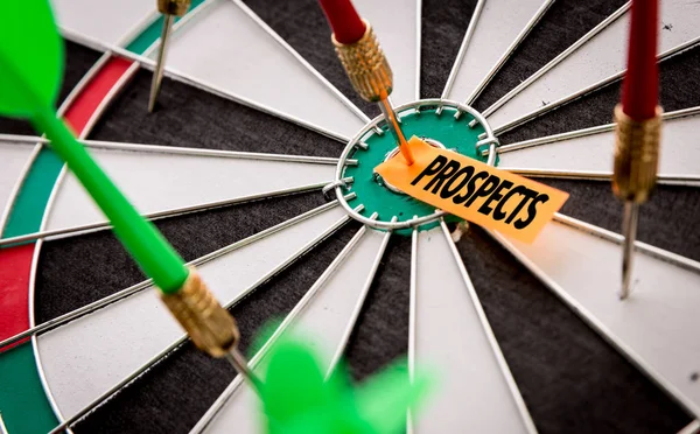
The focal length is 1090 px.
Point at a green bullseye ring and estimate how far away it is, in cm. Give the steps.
Location: (386, 145)
Edges: (350, 207), (464, 111)
Apparent span = √((464 − 350)² + (207 − 111)²) = 149 px
Physical span ≈ 3.0 cm
Distance from the camera = focal length × physical span / apparent span = 1090 × 3.0 / 149 = 21.9 cm
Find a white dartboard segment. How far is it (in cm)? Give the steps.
Location: (145, 309)
Edges: (47, 382), (341, 209)
Apparent span = √((341 − 47)² + (382 − 209)²) = 341 px
Physical span ≈ 6.7 cm
Distance from the camera = focal length × physical span / apparent span = 1090 × 6.7 / 341 = 21.4 cm
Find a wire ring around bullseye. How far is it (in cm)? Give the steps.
Location: (373, 126)
Edges: (341, 205), (476, 111)
Apparent span = √((476 − 341)² + (205 − 111)²) = 165 px
Physical span ≈ 3.3 cm
Distance from the camera = focal length × physical span / apparent span = 1090 × 3.3 / 165 = 21.8 cm
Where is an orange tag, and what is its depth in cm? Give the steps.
Location: (475, 190)
Edges: (379, 165), (552, 216)
Apparent span = √((552 − 379)² + (216 − 165)²) = 180 px
Physical span ≈ 3.4 cm
Distance from the camera = focal length × physical span / apparent span = 1090 × 3.4 / 180 = 20.6 cm
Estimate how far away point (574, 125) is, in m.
0.216
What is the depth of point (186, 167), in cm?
23.7
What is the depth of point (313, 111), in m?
0.237
